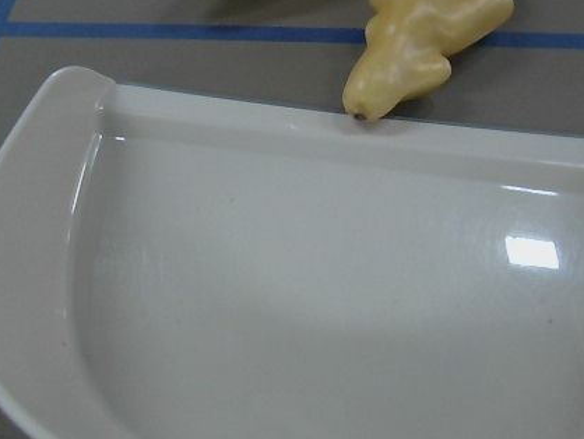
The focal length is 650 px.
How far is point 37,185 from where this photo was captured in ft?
0.790

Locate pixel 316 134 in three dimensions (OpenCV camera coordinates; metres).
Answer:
(0.010, -0.034, 0.263)

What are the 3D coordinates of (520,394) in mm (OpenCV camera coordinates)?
(73, 56, 204)

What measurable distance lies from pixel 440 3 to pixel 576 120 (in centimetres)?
7.4

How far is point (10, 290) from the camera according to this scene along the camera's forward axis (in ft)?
0.706

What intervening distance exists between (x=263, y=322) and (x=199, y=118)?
0.094 meters

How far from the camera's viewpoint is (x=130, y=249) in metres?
0.240

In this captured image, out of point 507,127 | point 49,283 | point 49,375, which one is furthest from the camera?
point 507,127

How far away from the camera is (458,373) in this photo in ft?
0.686

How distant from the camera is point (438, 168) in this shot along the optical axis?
25.3 centimetres

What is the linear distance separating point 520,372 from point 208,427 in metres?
0.102

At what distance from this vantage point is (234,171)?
25.8 cm

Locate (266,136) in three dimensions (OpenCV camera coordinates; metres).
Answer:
(-0.010, -0.033, 0.264)

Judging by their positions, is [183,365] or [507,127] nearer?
[183,365]

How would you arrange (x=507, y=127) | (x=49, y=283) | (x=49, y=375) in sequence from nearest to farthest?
(x=49, y=375)
(x=49, y=283)
(x=507, y=127)

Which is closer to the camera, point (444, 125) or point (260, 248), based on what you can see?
point (260, 248)

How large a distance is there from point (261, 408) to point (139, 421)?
39 millimetres

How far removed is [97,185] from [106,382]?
8.2 cm

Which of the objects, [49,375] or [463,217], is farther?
[463,217]

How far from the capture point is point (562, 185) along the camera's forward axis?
246 millimetres

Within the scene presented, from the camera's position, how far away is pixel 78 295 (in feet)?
0.756

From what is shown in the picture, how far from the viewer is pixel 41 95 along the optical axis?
0.269m
